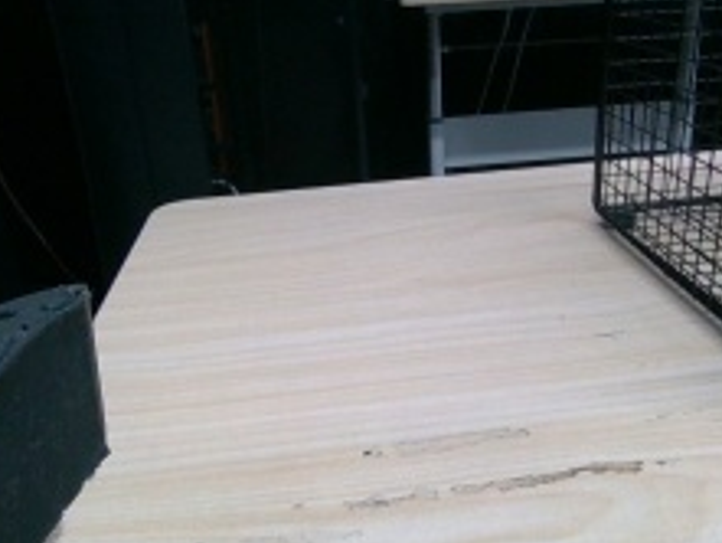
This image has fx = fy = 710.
Pixel (465,286) is at a depth of 357 mm.
Relative to pixel (122,479), pixel (122,155) is further back by 1263 mm.
The distance from pixel (122,479) to pixel (122,155) is 1368 mm.
The real-world distance between pixel (599,430) and pixel (635,518) is approximately 43 mm.
Weighing pixel (635,518) against pixel (599,430) for camera distance, the nearer is pixel (635,518).
Between pixel (406,256) and pixel (370,93), the lens is nearest to pixel (406,256).
The 3D distance between pixel (465,286) and pixel (370,93) comes to 1714 mm.
